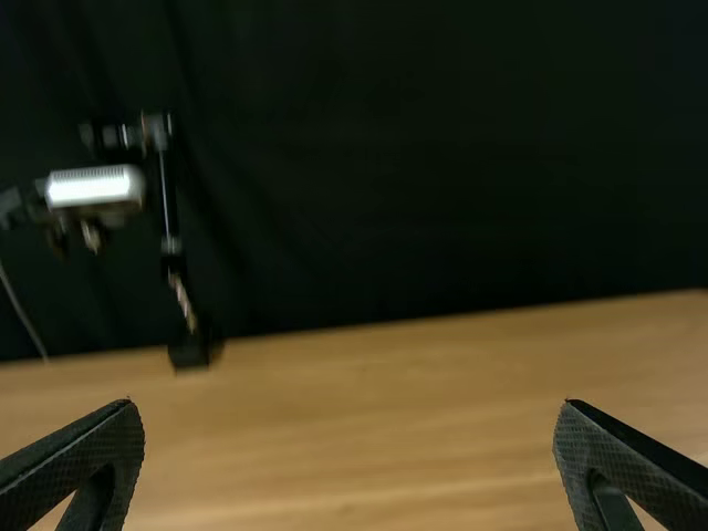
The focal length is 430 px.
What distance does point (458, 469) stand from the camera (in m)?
0.405

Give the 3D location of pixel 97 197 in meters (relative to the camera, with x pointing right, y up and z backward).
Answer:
(-0.221, 0.062, -0.378)

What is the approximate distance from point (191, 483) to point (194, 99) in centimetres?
45.3

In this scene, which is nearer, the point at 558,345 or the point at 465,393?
the point at 465,393

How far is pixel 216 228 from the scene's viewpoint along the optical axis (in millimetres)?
643

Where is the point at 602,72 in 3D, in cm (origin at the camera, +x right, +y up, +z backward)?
(31.2, 23.8, -51.8)

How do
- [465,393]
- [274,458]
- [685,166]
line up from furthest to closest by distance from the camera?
[685,166]
[465,393]
[274,458]

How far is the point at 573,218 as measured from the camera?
0.614 metres

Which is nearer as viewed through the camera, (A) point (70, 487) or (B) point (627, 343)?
(A) point (70, 487)

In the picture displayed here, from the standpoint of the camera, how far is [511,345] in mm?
534

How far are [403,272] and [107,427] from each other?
1.974 feet

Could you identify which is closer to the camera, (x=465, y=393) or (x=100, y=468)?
(x=100, y=468)

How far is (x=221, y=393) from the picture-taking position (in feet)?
1.700

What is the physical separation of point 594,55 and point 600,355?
359 millimetres

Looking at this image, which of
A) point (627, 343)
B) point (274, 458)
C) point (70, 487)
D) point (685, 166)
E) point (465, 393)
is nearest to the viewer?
point (70, 487)

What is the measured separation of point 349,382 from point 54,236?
1.132 ft

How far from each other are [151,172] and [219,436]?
356mm

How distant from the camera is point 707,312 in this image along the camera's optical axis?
21.45 inches

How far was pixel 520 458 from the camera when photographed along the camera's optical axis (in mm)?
407

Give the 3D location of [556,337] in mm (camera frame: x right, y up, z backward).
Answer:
(264, -89, -537)

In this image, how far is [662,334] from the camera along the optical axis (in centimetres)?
52.1

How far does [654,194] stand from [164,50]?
0.676 metres

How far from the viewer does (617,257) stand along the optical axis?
2.106ft
